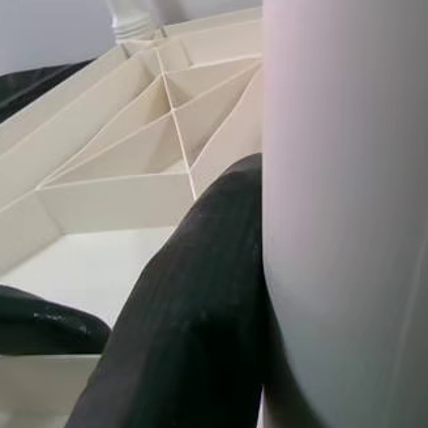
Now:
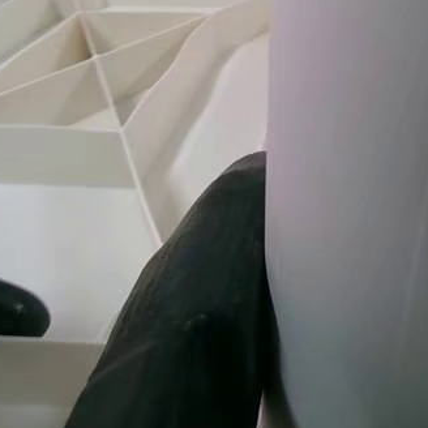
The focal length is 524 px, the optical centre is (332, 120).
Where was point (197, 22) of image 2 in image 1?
[258, 66]
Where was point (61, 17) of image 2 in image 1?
[152, 79]
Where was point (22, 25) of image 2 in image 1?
[121, 93]
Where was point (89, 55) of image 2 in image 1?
[169, 109]
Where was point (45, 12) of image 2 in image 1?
[140, 77]
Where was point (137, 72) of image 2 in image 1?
[210, 118]
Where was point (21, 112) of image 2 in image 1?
[114, 166]
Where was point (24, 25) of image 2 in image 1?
[122, 92]
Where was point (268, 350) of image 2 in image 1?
on the gripper
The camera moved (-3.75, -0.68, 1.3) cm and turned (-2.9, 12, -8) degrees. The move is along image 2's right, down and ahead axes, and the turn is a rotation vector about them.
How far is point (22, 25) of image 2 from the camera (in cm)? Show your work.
Same point in image 1: (121, 93)
Lens distortion: small
Corrected for the turn = (121, 93) rotated by (2.9, -12, 8) degrees = (-13, 20)
Disparity in x = -13 − 22 = -35 px
Pixels from centre = -13 − 332 = -345 px
Depth = (focal length × move right − pixels from centre × move ahead) / disparity = (524 × (-3.75) − (-345) × 1.3) / (-35) = (-1965 − (-448.5)) / (-35) = -1516.5 / (-35) = 43.3 cm
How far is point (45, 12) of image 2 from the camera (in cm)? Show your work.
Same point in image 1: (140, 77)
Lens distortion: small
Corrected for the turn = (140, 77) rotated by (2.9, -12, 8) degrees = (13, 6)
Disparity in x = 13 − 45 = -32 px
Pixels from centre = 13 − 332 = -319 px
Depth = (focal length × move right − pixels from centre × move ahead) / disparity = (524 × (-3.75) − (-319) × 1.3) / (-32) = (-1965 − (-414.7)) / (-32) = -1550.3 / (-32) = 48.4 cm
